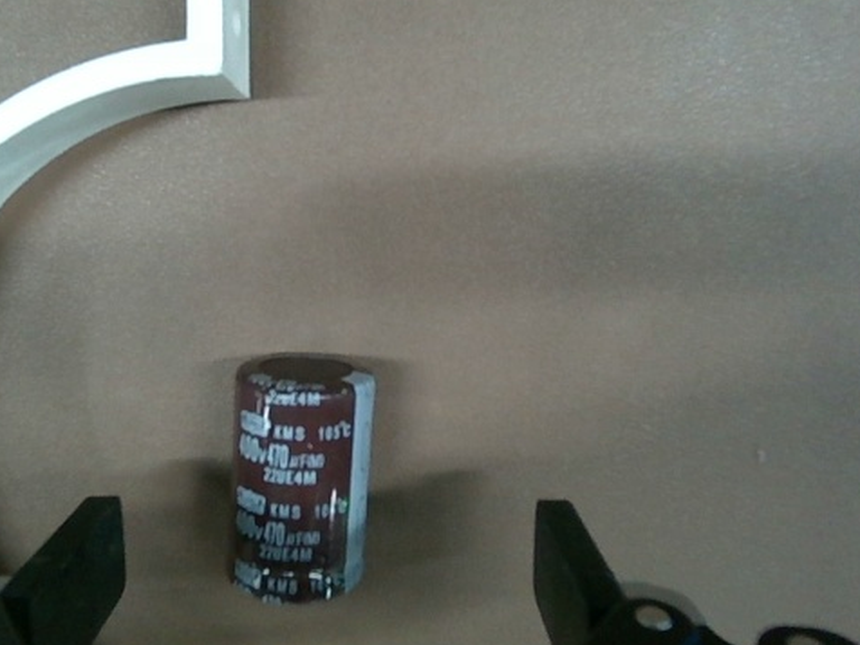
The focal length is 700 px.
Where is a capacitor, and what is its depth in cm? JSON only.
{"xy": [302, 477], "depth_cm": 14.1}
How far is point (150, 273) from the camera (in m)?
0.162
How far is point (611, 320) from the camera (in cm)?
16.4
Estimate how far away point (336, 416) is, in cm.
14.1
